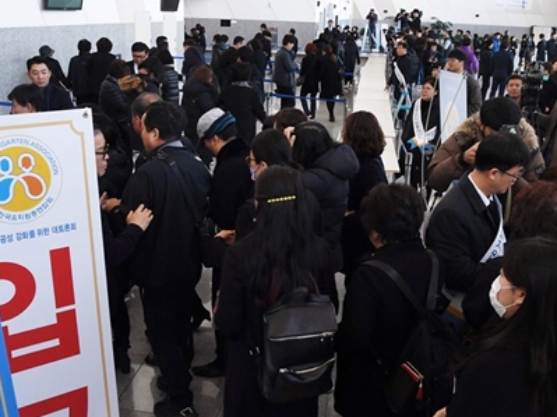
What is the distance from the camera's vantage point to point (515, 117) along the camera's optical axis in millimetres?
3685

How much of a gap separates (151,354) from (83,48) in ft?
16.8

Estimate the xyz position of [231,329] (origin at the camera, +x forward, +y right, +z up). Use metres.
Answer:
(2.15, -0.17, -0.43)

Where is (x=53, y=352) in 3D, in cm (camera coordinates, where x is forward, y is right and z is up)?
(209, -77, -50)

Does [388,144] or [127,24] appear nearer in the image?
[388,144]

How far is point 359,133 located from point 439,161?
2.86 feet

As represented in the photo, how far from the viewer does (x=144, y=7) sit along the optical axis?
39.1ft

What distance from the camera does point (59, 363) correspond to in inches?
83.3

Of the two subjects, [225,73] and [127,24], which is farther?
[127,24]

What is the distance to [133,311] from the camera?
438 centimetres

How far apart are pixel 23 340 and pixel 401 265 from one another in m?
1.31

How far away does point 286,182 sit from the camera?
6.64ft

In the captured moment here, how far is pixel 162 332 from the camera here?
3119mm

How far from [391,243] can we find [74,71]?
20.8ft

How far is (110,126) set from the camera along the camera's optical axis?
390 centimetres

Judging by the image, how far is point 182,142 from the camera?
3157mm

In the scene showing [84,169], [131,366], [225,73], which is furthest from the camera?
[225,73]

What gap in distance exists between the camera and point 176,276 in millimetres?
3004

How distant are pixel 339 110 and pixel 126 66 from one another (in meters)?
6.91

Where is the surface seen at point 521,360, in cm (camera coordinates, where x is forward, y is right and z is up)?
(153, 62, -39)

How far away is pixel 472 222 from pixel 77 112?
5.31 ft

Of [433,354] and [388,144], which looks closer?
[433,354]

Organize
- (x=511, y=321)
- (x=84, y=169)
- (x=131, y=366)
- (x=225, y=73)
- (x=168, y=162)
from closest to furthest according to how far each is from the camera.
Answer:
1. (x=511, y=321)
2. (x=84, y=169)
3. (x=168, y=162)
4. (x=131, y=366)
5. (x=225, y=73)
